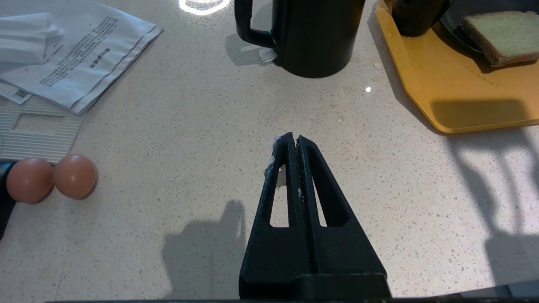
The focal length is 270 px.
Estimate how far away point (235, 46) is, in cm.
47.3
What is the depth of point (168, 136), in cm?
40.1
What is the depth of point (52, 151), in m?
0.396
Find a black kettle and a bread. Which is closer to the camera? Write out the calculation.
Black kettle: pixel (309, 38), depth ≈ 37.1 cm
Bread: pixel (502, 32), depth ≈ 43.3 cm
Depths: 37.1 < 43.3
Closer: black kettle
